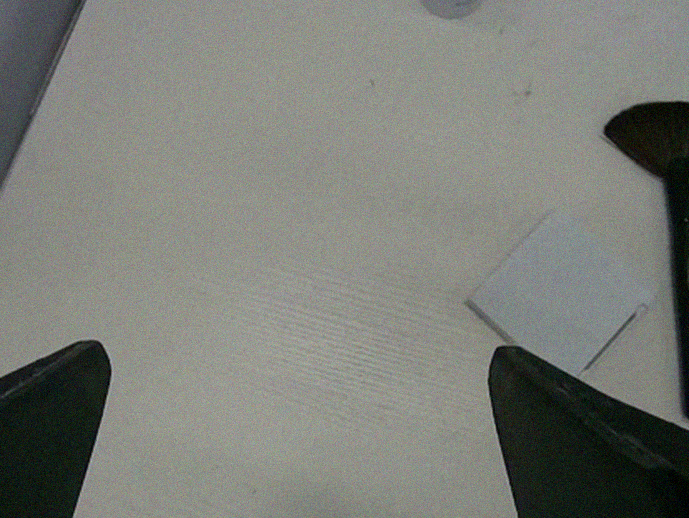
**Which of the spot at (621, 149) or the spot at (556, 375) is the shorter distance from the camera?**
the spot at (556, 375)

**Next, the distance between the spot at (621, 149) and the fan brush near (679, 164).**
~3.3 centimetres

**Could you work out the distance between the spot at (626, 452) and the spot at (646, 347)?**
~30.9 centimetres

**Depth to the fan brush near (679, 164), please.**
~38.1 centimetres

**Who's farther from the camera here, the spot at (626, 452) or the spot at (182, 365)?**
the spot at (182, 365)

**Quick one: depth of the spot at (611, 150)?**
~39.4 centimetres

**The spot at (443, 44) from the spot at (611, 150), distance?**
~12.1 centimetres

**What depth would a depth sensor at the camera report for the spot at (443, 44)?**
~41.1 centimetres

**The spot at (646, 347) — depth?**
~36.4 centimetres

